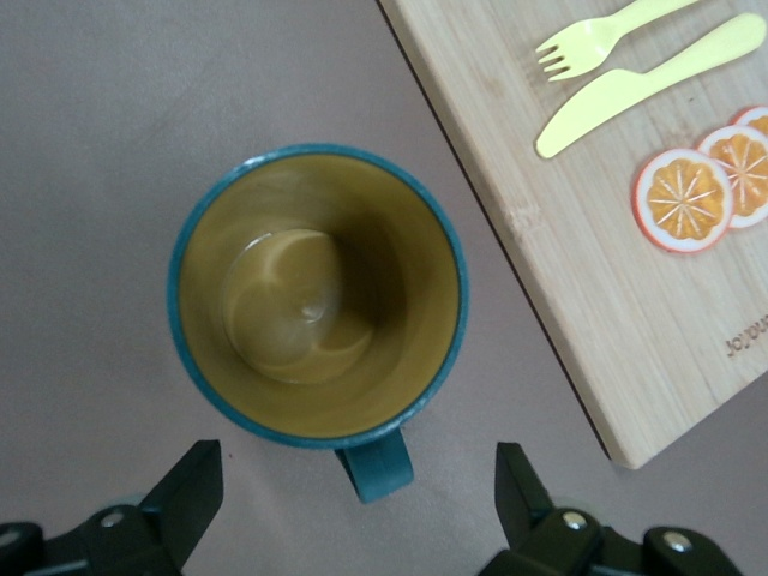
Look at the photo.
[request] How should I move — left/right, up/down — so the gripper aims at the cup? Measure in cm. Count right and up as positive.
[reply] [-2.1, 6.0]
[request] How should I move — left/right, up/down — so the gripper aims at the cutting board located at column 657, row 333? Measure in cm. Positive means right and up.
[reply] [15.3, 3.4]
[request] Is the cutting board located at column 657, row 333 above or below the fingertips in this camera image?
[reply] above
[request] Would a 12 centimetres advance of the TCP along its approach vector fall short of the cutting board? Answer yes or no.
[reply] no
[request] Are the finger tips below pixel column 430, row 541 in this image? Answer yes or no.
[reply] no
